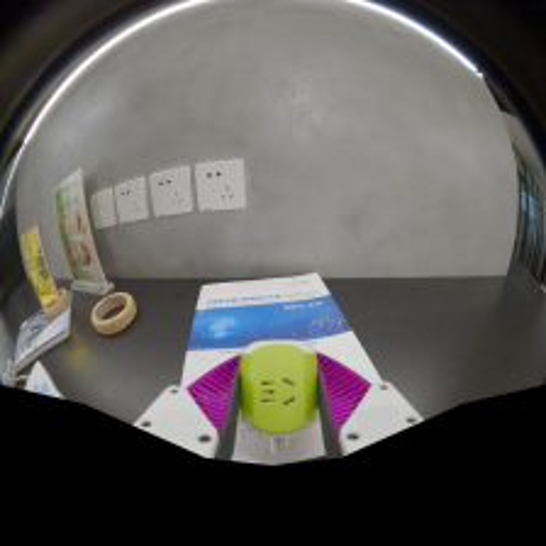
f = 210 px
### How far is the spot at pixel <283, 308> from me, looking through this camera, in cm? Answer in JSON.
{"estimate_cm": 31.0}

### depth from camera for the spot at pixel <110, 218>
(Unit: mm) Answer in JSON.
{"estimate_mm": 365}

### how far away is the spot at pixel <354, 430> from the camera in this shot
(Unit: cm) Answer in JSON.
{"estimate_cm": 6.3}

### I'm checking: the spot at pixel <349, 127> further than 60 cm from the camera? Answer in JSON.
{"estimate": false}

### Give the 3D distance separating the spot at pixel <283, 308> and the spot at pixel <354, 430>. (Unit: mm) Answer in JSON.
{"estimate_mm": 248}

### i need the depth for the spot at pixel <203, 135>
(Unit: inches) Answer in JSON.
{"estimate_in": 11.7}

